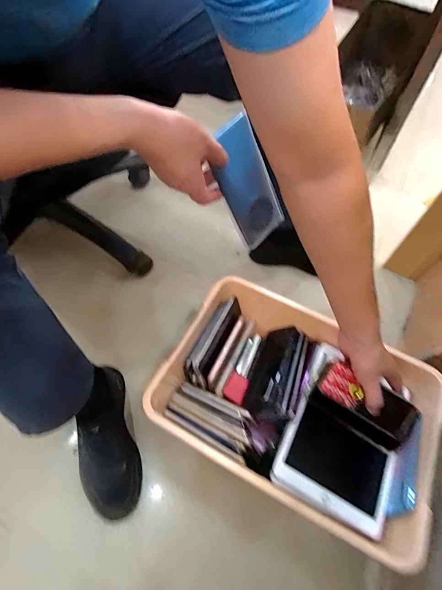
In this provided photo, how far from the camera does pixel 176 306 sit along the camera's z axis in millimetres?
823

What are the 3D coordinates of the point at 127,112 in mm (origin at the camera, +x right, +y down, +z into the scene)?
(-83, -161, 282)

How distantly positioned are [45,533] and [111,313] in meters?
0.448

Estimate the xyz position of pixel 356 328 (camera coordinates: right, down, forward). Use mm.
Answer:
(172, 42, 405)

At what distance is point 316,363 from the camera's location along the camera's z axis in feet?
1.848

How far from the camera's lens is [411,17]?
0.883 m

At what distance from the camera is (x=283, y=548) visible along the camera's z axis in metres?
0.529

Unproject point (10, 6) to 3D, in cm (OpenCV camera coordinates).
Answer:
(-19.6, -26.8, 29.7)

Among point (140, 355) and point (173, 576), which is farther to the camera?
point (140, 355)

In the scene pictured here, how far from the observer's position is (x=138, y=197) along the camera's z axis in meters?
0.956

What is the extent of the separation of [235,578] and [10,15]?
30.82 inches

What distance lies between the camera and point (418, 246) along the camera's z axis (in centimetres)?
77.7

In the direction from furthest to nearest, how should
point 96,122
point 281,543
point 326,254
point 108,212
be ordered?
point 108,212 > point 281,543 > point 326,254 > point 96,122

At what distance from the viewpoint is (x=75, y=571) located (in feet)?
1.707

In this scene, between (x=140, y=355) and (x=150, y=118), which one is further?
(x=140, y=355)

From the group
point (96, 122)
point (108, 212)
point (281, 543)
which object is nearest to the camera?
point (96, 122)

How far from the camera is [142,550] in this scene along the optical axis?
53.0 centimetres

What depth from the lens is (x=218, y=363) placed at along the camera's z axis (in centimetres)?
56.7

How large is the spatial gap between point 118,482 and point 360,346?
443mm

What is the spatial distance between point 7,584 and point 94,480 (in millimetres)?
196

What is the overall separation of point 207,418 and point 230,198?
354 millimetres

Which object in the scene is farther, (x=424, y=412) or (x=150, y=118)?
(x=424, y=412)

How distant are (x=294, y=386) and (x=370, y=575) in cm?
31.6
